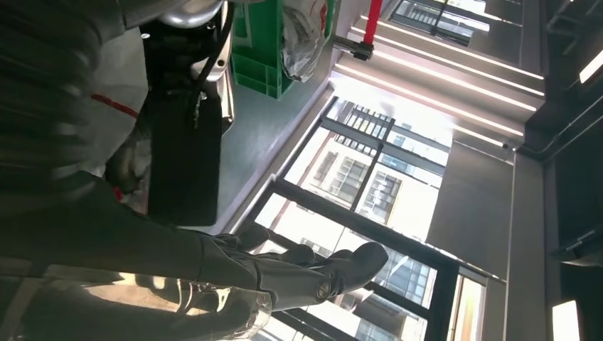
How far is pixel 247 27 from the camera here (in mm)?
536

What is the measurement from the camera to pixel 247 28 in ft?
1.761
